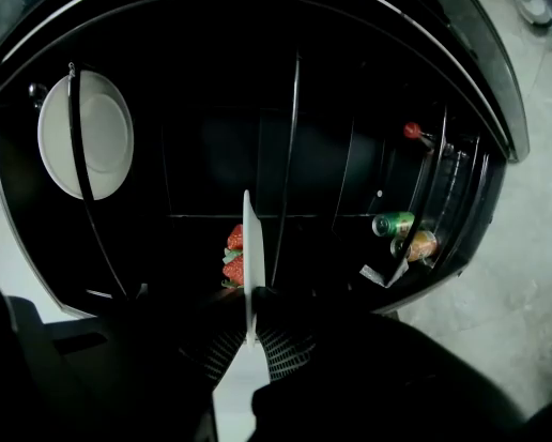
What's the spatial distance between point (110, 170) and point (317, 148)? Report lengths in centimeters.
42.3 cm

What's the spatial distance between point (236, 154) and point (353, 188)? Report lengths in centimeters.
36.0 cm

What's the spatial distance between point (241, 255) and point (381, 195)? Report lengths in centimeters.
55.2 cm

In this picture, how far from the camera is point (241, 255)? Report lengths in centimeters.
15.6 cm

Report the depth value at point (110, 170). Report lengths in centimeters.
13.9 cm

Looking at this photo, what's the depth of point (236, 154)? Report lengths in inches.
13.0 in

